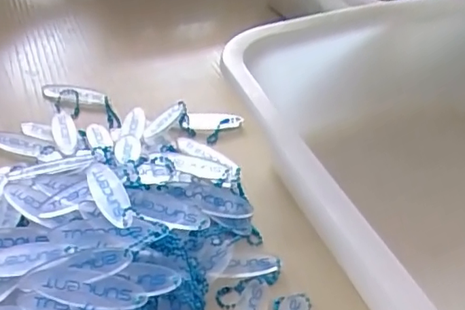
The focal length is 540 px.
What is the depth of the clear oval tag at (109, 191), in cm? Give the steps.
Edges: (93, 163), (127, 227)
Actual span ≈ 4.0 cm
Span in pixels = √((127 - 93)² + (227 - 163)²) = 72 px
Depth = focal length × actual span / span in pixels = 540 × 4.0 / 72 = 30.0 cm
